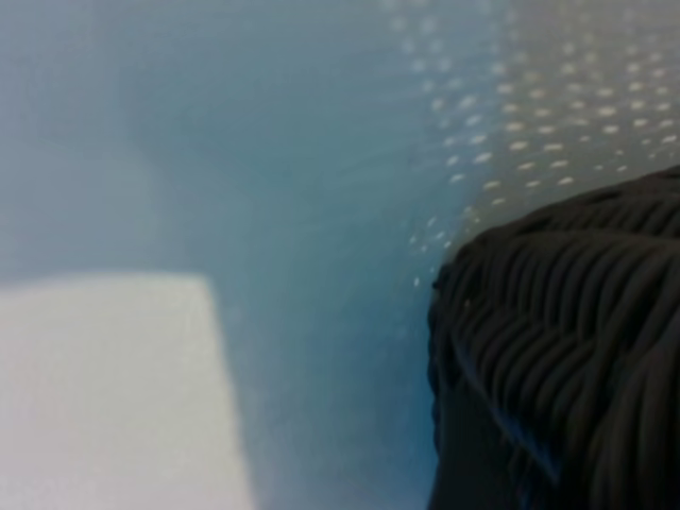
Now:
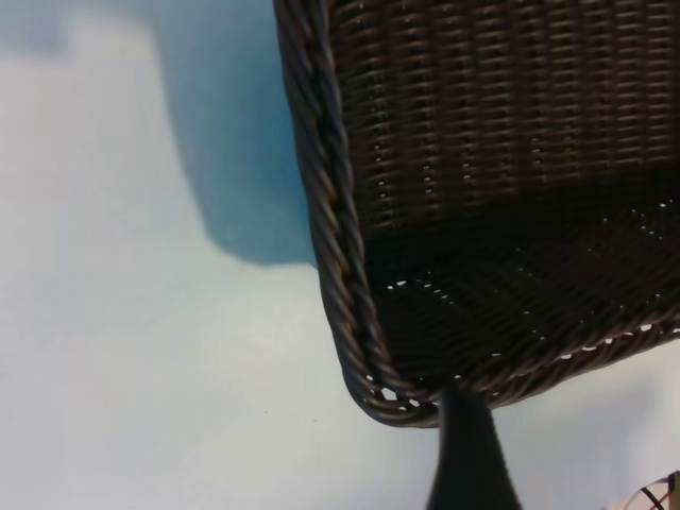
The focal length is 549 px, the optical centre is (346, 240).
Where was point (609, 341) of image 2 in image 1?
out of view
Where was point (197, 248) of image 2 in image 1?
out of view
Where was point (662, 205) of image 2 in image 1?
out of view
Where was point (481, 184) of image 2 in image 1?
out of view
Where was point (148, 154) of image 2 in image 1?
out of view
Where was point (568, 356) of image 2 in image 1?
out of view
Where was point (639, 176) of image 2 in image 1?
out of view
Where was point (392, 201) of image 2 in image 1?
out of view
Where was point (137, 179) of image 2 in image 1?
out of view
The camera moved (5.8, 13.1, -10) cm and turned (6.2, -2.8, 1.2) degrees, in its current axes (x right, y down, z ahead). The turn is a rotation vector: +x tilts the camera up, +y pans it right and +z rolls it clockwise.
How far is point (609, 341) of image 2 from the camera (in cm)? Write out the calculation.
Match in image 1: out of view, so can't triangulate
Depth by eye ≈ 17.6 cm
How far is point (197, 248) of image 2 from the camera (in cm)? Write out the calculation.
Match in image 1: out of view, so can't triangulate
Depth by eye ≈ 19.0 cm
